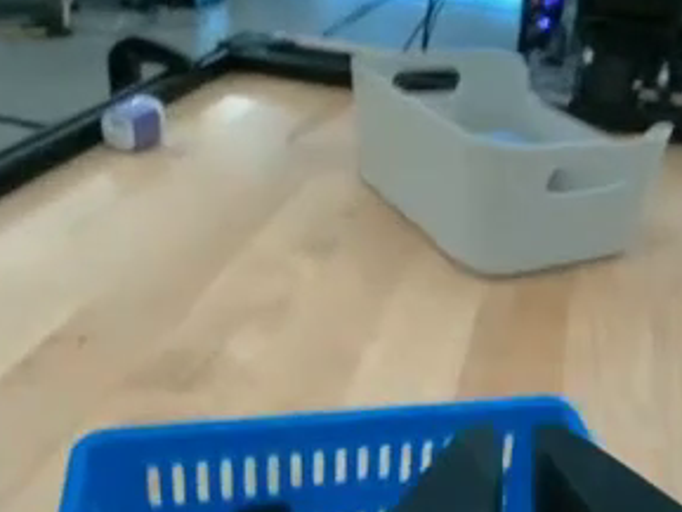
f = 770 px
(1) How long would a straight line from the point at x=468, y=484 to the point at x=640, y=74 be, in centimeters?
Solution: 67.6 cm
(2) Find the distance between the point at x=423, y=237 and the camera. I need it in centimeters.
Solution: 48.2 cm
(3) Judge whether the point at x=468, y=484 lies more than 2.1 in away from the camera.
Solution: Yes
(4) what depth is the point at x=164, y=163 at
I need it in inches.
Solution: 22.2 in
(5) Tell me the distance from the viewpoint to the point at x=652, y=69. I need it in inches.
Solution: 26.6 in
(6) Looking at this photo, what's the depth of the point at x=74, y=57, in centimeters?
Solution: 383.3 cm
